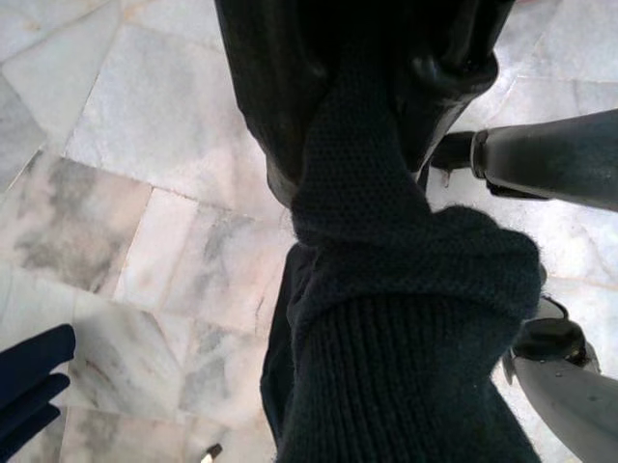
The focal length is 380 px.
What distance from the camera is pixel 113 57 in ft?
2.585

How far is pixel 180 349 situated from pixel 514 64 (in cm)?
89.8

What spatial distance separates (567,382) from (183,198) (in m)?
0.719

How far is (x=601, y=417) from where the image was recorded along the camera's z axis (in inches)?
11.97

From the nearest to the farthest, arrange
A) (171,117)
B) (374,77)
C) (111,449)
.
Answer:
(374,77) < (171,117) < (111,449)

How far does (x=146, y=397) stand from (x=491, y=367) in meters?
1.042

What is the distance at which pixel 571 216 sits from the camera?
72.8 centimetres

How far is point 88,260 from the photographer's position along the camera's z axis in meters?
0.884

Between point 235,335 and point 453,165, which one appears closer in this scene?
point 453,165

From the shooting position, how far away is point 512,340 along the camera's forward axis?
0.065m

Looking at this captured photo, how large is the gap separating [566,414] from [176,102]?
0.796m

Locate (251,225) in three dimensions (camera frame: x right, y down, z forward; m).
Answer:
(-0.123, -0.026, 0.816)

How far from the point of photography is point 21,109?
837 mm

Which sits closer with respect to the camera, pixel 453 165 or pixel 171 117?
pixel 453 165

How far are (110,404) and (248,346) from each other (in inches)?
15.91

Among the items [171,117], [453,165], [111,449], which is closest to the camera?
[453,165]

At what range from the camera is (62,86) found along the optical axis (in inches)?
32.03

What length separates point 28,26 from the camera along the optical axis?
802mm

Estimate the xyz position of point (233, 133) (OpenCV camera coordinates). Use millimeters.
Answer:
(-156, -211, 787)

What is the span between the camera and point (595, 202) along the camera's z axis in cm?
29.0

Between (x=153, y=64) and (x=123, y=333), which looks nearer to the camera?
(x=153, y=64)

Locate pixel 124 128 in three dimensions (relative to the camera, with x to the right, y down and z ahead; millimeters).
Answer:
(-391, -229, 812)

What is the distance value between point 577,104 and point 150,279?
3.001 feet
